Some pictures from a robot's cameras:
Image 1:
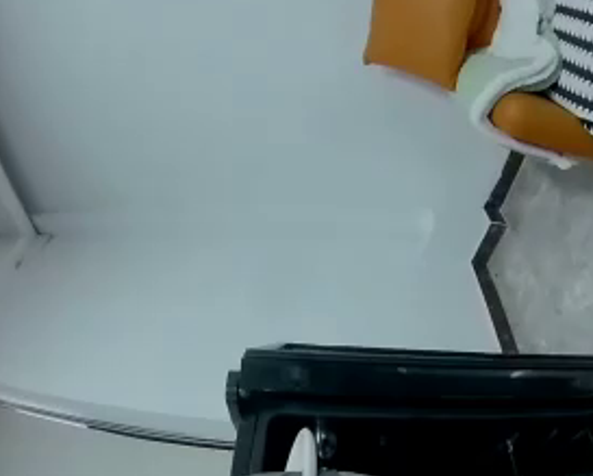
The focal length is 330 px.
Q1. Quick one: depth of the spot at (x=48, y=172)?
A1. approx. 1.65 metres

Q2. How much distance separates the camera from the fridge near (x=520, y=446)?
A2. approx. 0.37 metres

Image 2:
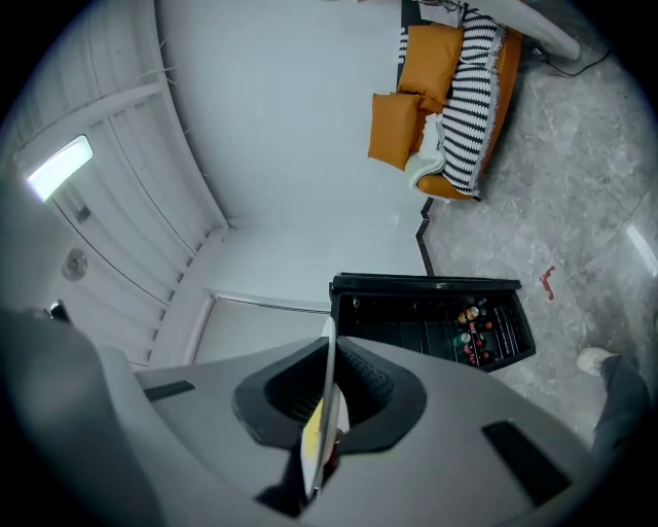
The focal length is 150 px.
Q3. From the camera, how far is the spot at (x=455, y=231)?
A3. approx. 1.17 metres

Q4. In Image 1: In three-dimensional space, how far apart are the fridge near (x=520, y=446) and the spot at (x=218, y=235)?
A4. approx. 1.65 metres

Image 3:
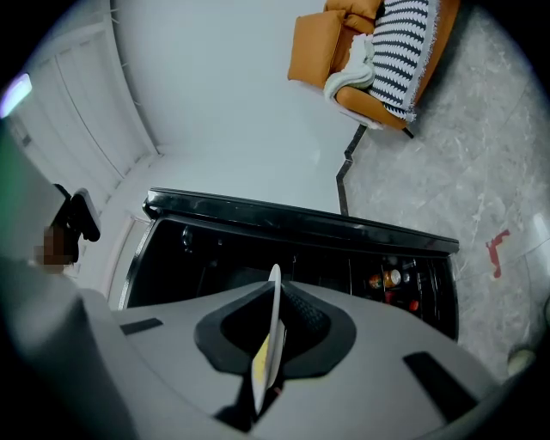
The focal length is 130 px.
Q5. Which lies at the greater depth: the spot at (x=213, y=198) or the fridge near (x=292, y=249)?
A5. the fridge near (x=292, y=249)

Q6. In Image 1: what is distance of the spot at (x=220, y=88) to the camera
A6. approx. 1.37 metres

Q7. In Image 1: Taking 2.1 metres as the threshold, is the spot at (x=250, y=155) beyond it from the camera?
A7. no

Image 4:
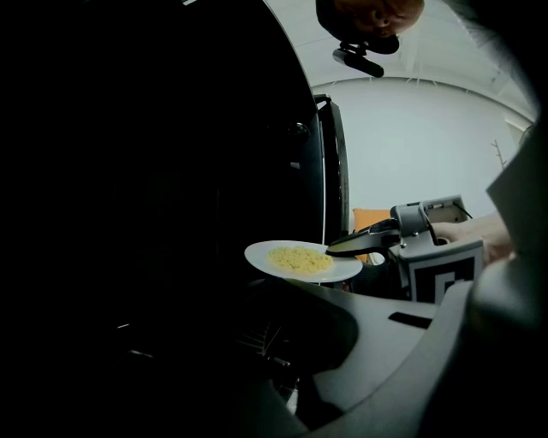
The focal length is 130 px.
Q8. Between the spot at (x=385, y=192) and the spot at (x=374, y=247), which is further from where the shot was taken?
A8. the spot at (x=385, y=192)

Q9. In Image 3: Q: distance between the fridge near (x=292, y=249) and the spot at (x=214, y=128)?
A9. approx. 1.62 metres

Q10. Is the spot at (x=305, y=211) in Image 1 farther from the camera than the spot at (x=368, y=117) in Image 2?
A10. yes

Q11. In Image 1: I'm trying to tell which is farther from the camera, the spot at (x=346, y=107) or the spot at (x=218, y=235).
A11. the spot at (x=218, y=235)

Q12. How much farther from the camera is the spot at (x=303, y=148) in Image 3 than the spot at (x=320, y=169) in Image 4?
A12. 1.07 metres

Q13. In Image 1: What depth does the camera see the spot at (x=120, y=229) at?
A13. approx. 1.79 metres

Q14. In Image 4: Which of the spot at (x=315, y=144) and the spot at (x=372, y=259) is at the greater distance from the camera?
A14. the spot at (x=372, y=259)

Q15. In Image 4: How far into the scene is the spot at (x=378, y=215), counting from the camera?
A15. approx. 1.02 metres

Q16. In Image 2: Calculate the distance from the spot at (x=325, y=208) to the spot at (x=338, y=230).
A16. approx. 0.32 metres

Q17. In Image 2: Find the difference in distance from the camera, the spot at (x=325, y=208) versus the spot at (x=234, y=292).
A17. approx. 0.31 metres

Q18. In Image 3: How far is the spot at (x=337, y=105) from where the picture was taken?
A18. approx. 0.50 metres

